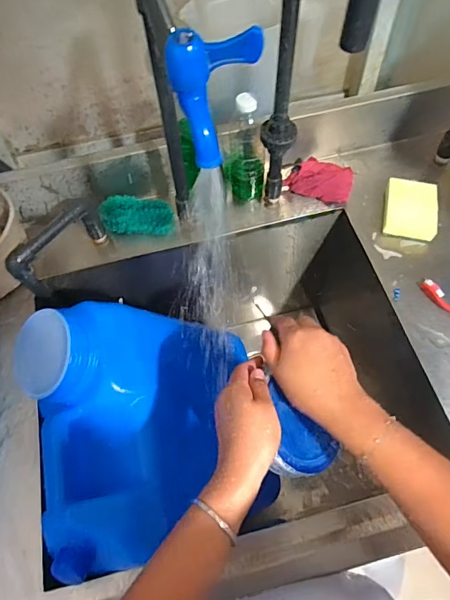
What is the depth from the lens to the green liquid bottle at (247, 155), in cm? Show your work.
Edge pixels: (245, 91), (245, 204)
Actual size across the view ~ 17.7 cm
Size in pixels = 204 - 91 = 113 px
Focal length ~ 420 px
Depth = focal length * actual size / size in pixels = 420 * 17.7 / 113 = 65.8 cm
